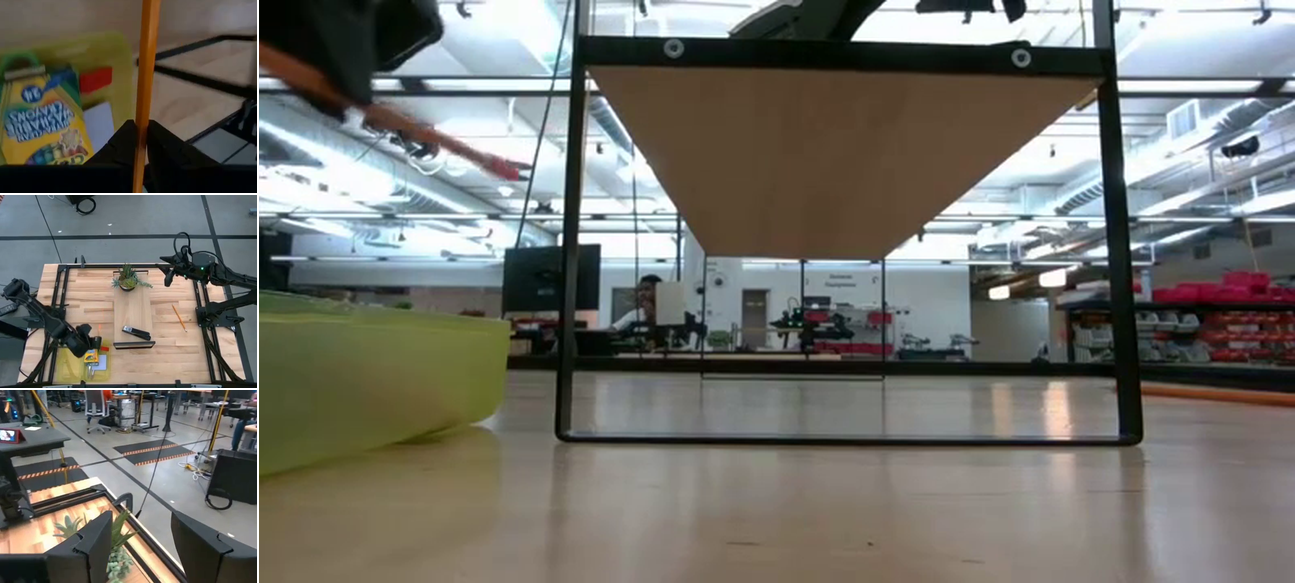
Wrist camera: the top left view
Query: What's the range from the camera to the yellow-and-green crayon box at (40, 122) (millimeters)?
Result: 153 millimeters
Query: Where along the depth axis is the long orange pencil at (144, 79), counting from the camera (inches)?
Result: 3.4 inches
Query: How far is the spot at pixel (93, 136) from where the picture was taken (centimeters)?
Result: 22.1 centimeters
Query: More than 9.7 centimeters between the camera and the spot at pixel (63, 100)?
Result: Yes
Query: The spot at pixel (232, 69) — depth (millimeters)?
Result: 377 millimeters
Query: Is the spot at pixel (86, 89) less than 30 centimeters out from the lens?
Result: Yes
